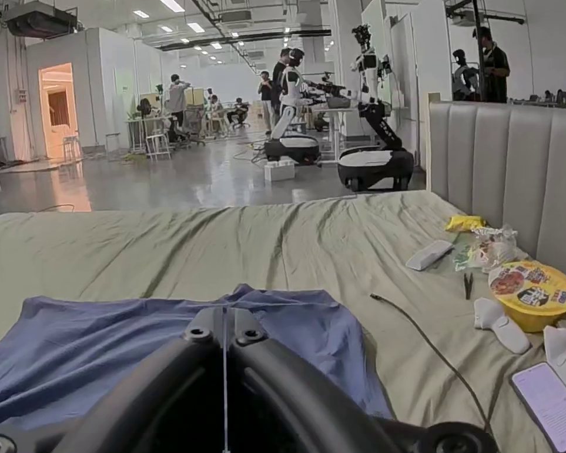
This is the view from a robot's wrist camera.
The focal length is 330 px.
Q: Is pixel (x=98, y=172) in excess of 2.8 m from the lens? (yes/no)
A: Yes
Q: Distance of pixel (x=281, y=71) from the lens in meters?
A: Around 4.12 m
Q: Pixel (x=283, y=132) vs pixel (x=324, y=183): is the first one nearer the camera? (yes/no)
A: No
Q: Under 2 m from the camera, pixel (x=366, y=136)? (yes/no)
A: No
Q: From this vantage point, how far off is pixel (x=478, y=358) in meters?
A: Around 0.46 m
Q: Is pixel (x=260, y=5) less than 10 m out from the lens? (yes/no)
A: Yes
